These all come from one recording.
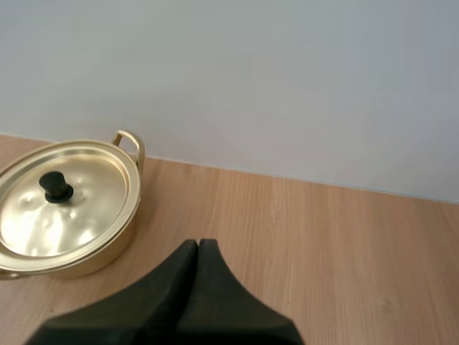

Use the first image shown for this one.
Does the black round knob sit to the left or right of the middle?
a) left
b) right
a)
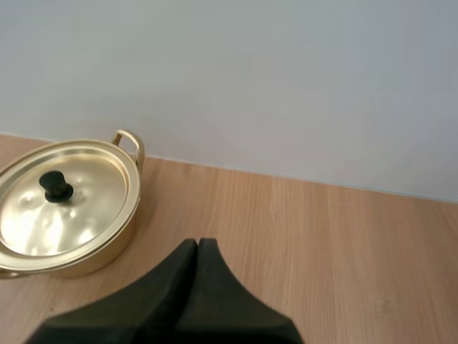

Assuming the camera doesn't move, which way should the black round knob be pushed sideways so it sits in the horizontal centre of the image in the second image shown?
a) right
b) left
a)
